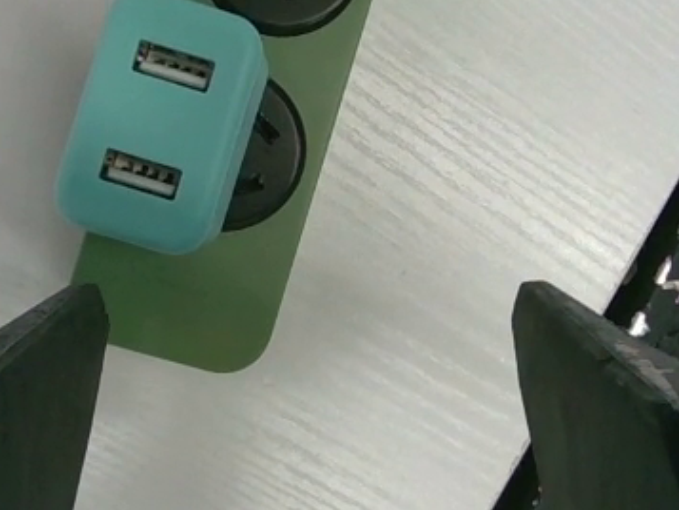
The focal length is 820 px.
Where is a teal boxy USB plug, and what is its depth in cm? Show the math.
Pixel: (174, 84)
Endpoints: (127, 241), (200, 5)
Apparent span = √((200 - 127)² + (241 - 5)²) = 247 px
Physical span ≈ 3.9 cm
Distance from the camera = focal length · physical span / apparent span = 820 · 3.9 / 247 = 12.9 cm
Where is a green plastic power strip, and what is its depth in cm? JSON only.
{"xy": [191, 303], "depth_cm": 17.8}
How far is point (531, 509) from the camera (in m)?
0.22
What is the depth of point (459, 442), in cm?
21.9
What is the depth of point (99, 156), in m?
0.13
